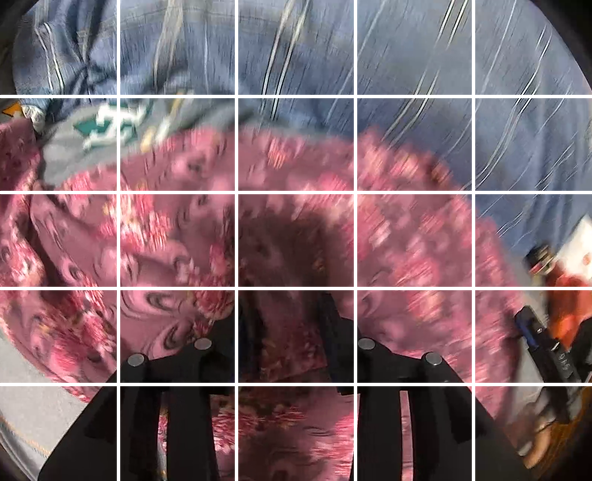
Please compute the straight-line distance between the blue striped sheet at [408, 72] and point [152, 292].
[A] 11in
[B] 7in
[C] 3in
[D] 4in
[A]
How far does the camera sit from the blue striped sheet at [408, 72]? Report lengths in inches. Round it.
6in
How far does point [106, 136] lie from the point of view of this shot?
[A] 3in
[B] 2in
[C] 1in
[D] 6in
[D]
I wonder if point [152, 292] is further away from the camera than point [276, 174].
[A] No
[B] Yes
[A]
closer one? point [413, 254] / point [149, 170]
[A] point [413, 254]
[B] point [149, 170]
[B]
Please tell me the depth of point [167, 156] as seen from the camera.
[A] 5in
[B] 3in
[A]
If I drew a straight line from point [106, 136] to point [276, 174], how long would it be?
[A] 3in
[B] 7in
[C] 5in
[B]
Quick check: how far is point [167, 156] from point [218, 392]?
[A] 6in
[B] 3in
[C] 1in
[A]
